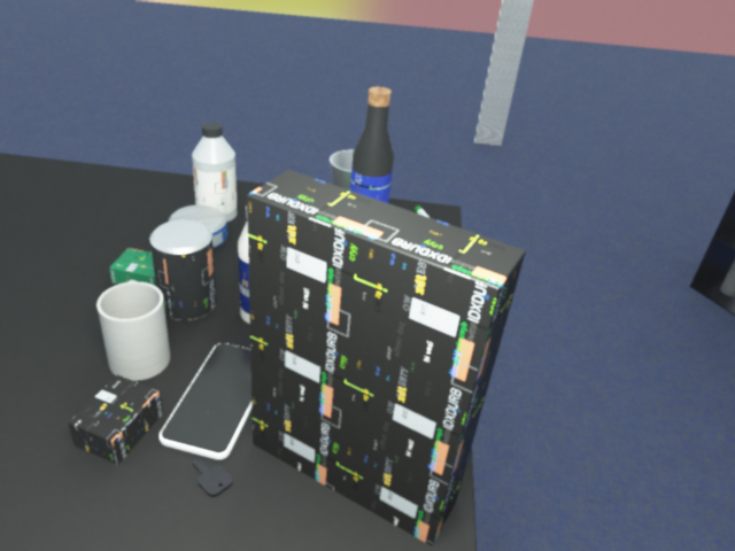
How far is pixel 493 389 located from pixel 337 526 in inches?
50.75

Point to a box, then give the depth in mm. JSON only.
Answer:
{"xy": [372, 343], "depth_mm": 498}

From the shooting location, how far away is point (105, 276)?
865mm

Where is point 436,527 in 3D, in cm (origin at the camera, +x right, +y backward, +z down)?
(6.1, -56.8, 22.1)

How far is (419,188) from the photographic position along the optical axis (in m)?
2.770

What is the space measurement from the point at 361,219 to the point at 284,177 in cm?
8.6

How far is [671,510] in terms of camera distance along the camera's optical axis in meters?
1.552

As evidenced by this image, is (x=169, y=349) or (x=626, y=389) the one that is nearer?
(x=169, y=349)

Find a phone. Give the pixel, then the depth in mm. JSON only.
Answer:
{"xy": [213, 405], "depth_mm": 684}

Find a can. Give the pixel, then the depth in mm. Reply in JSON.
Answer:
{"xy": [184, 269], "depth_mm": 754}

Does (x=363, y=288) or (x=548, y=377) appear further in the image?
(x=548, y=377)

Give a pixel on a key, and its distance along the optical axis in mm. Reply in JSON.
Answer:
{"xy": [213, 479], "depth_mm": 615}

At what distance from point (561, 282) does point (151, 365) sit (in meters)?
1.819

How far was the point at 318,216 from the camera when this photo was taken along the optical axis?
47.0 cm

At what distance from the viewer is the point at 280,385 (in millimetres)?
584

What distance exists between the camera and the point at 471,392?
471 millimetres

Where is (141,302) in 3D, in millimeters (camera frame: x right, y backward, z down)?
(-263, -733, 31)

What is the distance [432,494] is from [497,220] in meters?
2.141

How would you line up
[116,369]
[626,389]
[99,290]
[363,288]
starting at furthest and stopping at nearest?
[626,389], [99,290], [116,369], [363,288]

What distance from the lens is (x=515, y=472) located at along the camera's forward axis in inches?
62.82

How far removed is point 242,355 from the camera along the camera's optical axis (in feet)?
2.467
